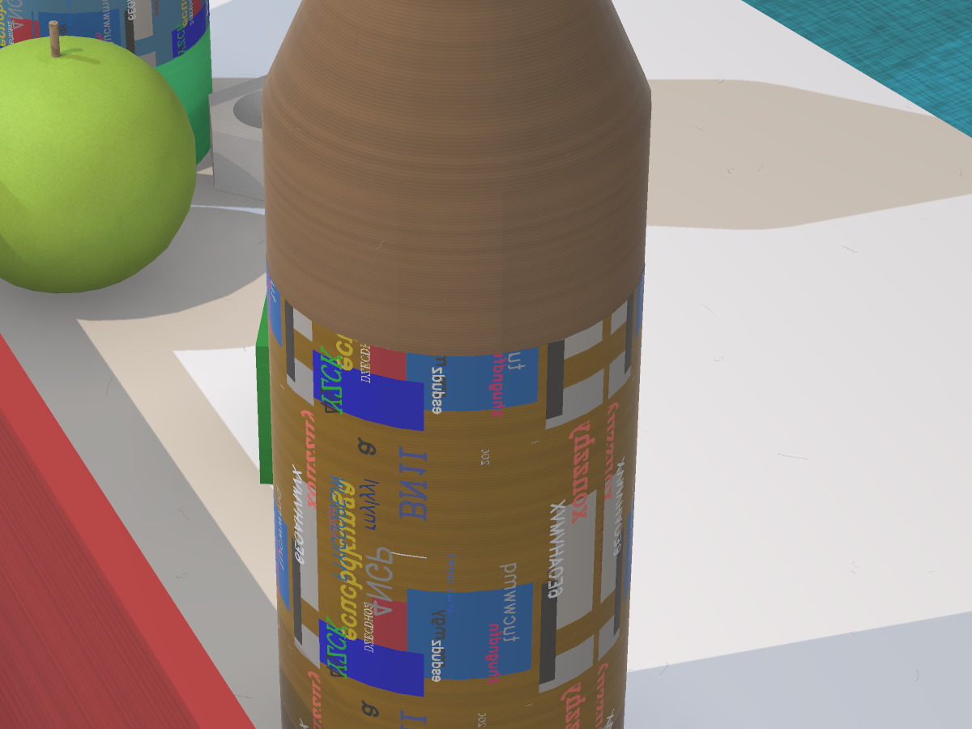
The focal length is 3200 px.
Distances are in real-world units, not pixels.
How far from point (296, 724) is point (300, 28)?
163 millimetres

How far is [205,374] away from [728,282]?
0.507ft

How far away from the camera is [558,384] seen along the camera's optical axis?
0.62 metres

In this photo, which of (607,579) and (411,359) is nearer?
(411,359)

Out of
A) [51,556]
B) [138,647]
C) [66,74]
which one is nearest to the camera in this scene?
[138,647]

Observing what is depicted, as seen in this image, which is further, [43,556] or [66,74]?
[66,74]

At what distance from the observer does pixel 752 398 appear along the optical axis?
2.843 feet

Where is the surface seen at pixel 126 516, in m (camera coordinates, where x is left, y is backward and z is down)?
(0.092, -0.819, 0.039)

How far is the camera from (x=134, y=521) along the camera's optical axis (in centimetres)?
81.7

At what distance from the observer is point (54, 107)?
2.840 feet

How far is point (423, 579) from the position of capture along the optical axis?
25.22 inches

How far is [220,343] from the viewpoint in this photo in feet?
2.91

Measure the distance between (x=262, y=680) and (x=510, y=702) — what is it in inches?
4.70

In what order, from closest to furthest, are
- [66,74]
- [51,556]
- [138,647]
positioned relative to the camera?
1. [138,647]
2. [51,556]
3. [66,74]

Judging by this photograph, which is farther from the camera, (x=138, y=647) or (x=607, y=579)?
(x=607, y=579)

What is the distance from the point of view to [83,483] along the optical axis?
0.63 m

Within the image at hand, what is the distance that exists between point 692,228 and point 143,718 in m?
0.38

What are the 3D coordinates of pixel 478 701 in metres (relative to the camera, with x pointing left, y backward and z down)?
(0.002, -0.658, 0.069)

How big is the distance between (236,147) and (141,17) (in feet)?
0.16

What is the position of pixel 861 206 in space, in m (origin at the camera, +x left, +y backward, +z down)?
(-0.112, -0.952, -0.047)

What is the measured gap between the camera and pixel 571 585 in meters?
0.65

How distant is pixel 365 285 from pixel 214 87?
0.41m

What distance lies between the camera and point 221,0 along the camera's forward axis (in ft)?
3.47
